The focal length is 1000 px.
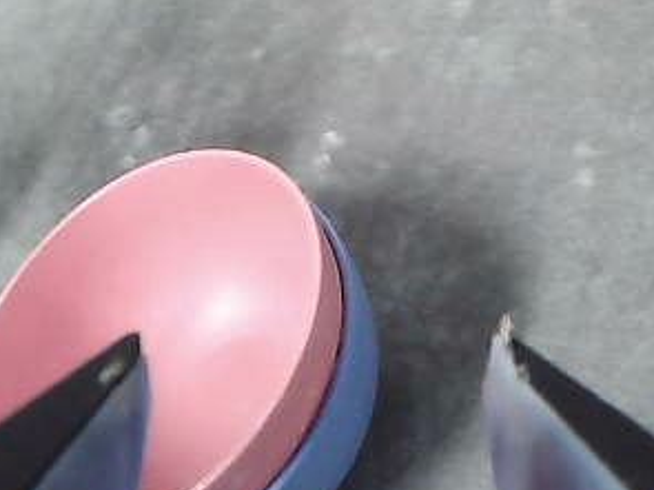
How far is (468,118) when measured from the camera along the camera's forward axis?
0.439 metres

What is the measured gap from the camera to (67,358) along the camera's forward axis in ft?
1.300

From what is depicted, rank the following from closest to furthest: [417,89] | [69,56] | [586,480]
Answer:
[586,480], [417,89], [69,56]

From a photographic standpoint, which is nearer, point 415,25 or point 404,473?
point 404,473

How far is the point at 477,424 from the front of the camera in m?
0.371

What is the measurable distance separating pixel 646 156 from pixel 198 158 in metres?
0.173

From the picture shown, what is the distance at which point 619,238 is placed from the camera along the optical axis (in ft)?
1.238

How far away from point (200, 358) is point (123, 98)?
203 millimetres

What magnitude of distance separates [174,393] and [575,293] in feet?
0.533

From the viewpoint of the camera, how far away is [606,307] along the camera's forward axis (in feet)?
1.209

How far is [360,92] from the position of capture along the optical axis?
47.7 cm

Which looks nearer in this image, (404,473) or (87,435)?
(87,435)

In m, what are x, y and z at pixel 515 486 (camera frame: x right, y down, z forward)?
(0.022, 0.028, 0.120)

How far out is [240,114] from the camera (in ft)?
1.666

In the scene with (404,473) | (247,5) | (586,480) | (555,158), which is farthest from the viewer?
(247,5)

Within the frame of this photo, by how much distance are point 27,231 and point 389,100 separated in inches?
8.48

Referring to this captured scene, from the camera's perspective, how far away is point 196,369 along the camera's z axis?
0.412m

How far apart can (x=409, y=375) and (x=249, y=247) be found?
0.081 metres

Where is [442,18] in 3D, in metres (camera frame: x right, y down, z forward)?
(0.055, -0.109, 0.473)

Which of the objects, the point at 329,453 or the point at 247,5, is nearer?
the point at 329,453

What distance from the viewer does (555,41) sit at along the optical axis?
17.14 inches

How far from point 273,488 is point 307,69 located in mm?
247

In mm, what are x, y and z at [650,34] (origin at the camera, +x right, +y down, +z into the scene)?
(135, -88, 413)
